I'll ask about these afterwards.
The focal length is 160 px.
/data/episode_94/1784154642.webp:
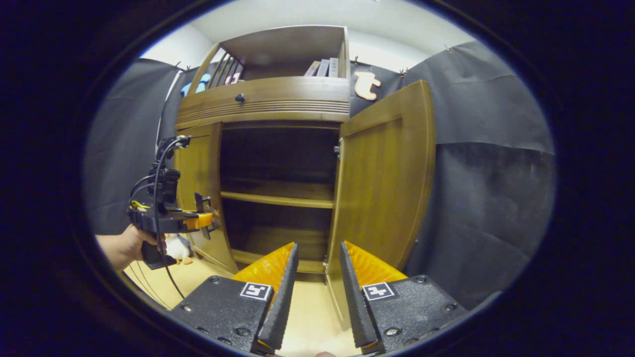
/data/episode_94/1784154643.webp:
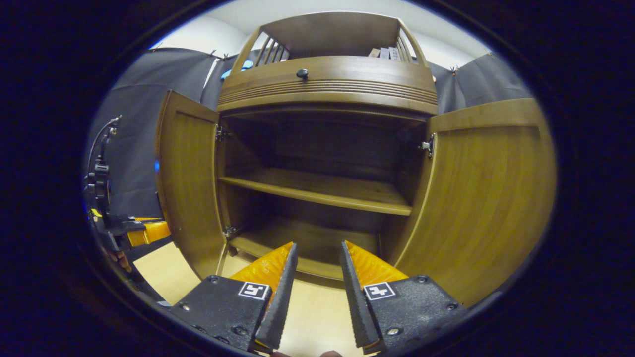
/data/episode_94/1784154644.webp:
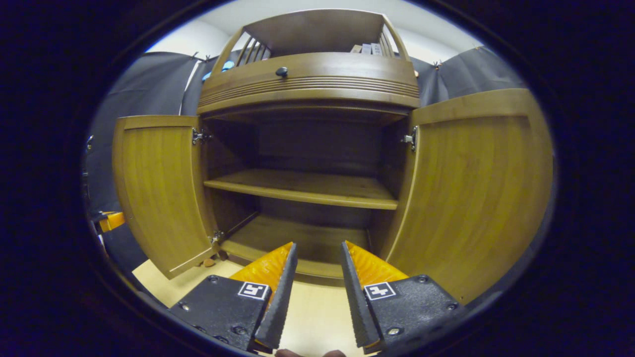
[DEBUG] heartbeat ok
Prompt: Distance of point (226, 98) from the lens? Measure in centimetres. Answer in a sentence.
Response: Point (226, 98) sits about 29.0 centimetres away.

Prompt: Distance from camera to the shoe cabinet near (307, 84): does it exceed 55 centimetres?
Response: Nope

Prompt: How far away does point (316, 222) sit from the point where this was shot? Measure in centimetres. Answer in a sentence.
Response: It's about 69.8 centimetres away.

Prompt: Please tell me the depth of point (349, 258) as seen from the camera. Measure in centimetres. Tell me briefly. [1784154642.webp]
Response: 11.3 centimetres.

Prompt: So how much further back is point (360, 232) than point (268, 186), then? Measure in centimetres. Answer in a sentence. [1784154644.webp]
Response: It's 25.5 centimetres deeper.

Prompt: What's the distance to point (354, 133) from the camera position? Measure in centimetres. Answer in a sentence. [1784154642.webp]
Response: It's roughly 27.6 centimetres from the lens.

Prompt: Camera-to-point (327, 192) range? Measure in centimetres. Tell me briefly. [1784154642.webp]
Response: Approximately 51.1 centimetres.

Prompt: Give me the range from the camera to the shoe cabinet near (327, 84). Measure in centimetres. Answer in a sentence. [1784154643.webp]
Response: I'd say 26.6 centimetres.

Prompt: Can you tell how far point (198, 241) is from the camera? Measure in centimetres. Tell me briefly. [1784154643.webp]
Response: Somewhere near 32.2 centimetres.

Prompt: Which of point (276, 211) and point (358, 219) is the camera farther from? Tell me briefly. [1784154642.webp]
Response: Farther: point (276, 211)

